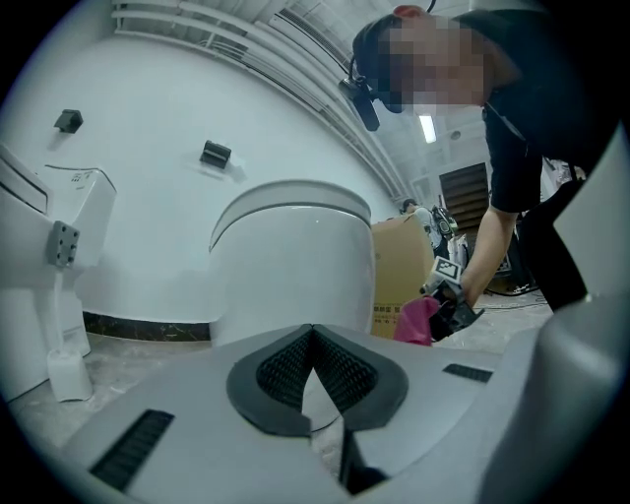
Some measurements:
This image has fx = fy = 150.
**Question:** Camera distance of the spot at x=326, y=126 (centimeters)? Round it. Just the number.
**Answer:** 171

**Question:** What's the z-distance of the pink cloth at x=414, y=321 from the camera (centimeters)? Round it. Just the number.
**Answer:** 21

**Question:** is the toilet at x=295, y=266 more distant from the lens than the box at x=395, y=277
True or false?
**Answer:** False.

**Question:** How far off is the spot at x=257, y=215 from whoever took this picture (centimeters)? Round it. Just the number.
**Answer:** 21

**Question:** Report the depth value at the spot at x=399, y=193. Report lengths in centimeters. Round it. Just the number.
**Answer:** 332

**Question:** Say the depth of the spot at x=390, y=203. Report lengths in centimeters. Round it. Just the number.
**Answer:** 315

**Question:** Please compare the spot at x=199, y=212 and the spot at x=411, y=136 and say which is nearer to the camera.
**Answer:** spot at x=199, y=212

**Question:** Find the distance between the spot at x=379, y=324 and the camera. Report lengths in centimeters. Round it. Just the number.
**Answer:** 66

